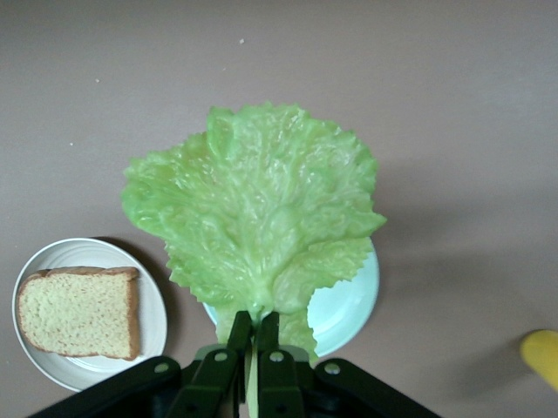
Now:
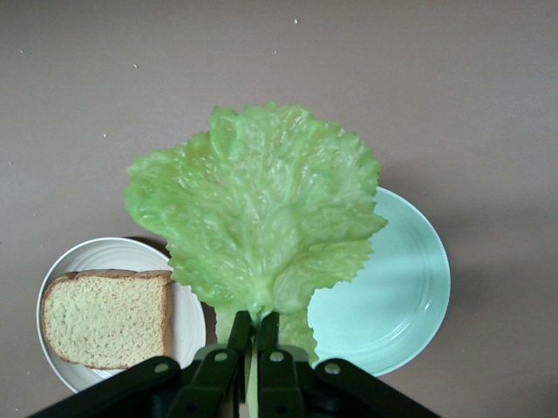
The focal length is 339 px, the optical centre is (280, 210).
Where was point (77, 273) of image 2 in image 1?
[49, 271]
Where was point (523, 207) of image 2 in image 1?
[443, 208]
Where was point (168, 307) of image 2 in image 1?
[133, 300]
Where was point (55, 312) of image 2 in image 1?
[29, 306]
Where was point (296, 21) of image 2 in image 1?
[242, 40]
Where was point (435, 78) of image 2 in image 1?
[366, 93]
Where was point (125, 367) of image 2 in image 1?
[96, 354]
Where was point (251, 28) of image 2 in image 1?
[202, 46]
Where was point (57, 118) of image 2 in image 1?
[26, 128]
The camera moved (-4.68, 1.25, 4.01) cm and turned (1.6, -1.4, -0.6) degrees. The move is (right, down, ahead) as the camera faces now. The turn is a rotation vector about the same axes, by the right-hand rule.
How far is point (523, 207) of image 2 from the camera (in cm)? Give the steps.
In image 1: (443, 208)
Lens distortion: small
With the camera's turn undone = (443, 208) rotated by (-1.6, 1.4, 0.6) degrees = (453, 219)
Parallax in x = 453 - 523 = -70 px
Pixels from centre = 453 - 280 = 173 px
Depth = (focal length * move right - pixels from centre * move ahead) / parallax = (339 * (-4.68) - 173 * 4.01) / (-70) = (-1586.52 - 693.73) / (-70) = -2280.25 / (-70) = 32.6 cm
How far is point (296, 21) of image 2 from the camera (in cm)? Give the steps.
In image 1: (242, 40)
Lens distortion: small
With the camera's turn undone = (242, 40) rotated by (-1.6, 1.4, 0.6) degrees = (253, 52)
Parallax in x = 253 - 296 = -43 px
Pixels from centre = 253 - 280 = -27 px
Depth = (focal length * move right - pixels from centre * move ahead) / parallax = (339 * (-4.68) - (-27) * 4.01) / (-43) = (-1586.52 - (-108.27)) / (-43) = -1478.25 / (-43) = 34.4 cm
